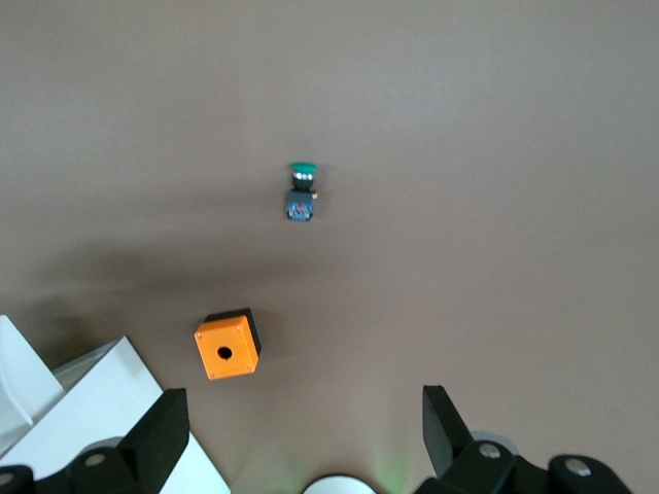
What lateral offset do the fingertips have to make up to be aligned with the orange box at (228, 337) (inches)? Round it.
5 in to the left
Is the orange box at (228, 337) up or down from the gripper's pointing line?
Down
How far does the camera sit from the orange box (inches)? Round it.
Roughly 23 in
